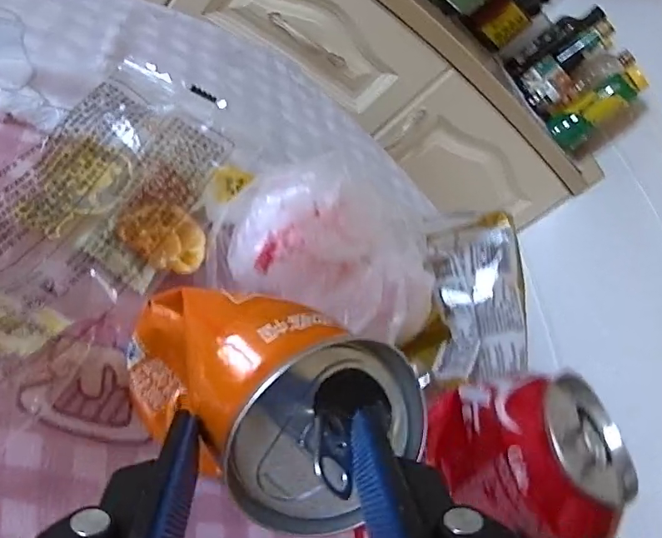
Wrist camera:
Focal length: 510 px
Query: Find which of the orange can at <261, 372> and point <62, 141> lies farther from the camera. Use a full sentence.
Result: Of the orange can at <261, 372> and point <62, 141>, the more distant from the viewpoint is point <62, 141>.
Query: Find which of point <44, 40> and point <122, 225> lies farther from the camera. Use a full sentence.
Result: Of point <44, 40> and point <122, 225>, the more distant from the viewpoint is point <44, 40>.
Query: Find which of point <450, 465> and the white plastic bag at <327, 247> lies farther from the camera. Use a full sentence.
Result: Of point <450, 465> and the white plastic bag at <327, 247>, the more distant from the viewpoint is the white plastic bag at <327, 247>.
Query: Find which of point <495, 128> and point <641, 432> lies farther from the camera. Use a full sentence.
Result: Of point <495, 128> and point <641, 432>, the more distant from the viewpoint is point <495, 128>.
Query: Let me know the depth of point <457, 105>. Give it in millimeters. A rough figure will do. Tell me briefly.
Result: Point <457, 105> is at a depth of 814 mm.
Query: Between the white plastic bag at <327, 247> and point <641, 432>, how far is it, in millimeters? A rough figure will do. Use a full sentence.
Result: The distance of point <641, 432> from the white plastic bag at <327, 247> is about 753 mm.
